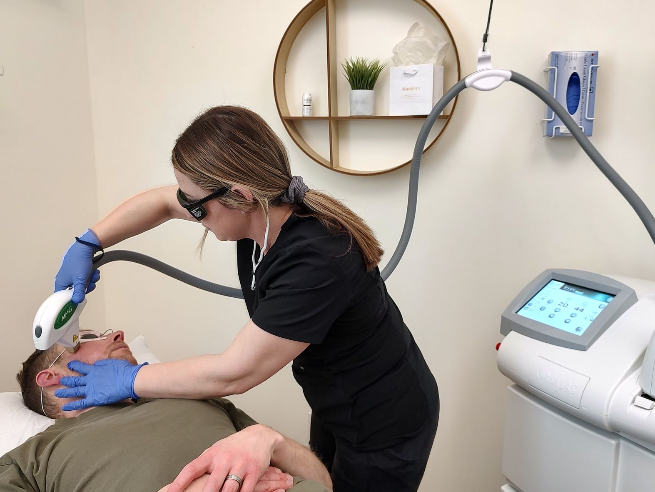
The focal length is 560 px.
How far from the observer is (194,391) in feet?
3.59

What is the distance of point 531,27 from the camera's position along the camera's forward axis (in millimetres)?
1662

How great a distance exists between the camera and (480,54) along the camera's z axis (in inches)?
47.9

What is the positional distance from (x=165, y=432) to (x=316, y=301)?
1.46ft

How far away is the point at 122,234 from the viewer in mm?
1466

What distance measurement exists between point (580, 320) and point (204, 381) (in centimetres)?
88

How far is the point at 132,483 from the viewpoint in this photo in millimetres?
1032

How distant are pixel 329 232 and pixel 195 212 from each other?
0.28 meters

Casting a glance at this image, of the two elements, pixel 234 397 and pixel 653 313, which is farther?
pixel 234 397

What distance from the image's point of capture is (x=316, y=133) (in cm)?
193

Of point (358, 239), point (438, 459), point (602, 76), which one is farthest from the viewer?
point (438, 459)

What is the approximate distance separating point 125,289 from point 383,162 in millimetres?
1157

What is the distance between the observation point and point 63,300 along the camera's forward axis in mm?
1248

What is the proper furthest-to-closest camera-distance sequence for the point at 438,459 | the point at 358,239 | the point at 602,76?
the point at 438,459 → the point at 602,76 → the point at 358,239

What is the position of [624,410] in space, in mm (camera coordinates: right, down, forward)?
(593, 328, 1106)

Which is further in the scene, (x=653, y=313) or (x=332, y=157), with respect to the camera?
(x=332, y=157)

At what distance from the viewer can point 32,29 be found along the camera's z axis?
184 cm

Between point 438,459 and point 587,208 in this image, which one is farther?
point 438,459

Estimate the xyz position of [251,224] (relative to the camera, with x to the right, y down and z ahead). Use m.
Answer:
(-0.16, -0.05, 1.17)

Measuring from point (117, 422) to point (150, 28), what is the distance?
1.45 m

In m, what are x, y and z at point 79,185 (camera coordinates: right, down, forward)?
(-0.92, -0.23, 2.08)

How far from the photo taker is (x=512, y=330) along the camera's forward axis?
1441 mm

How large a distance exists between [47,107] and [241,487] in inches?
61.0
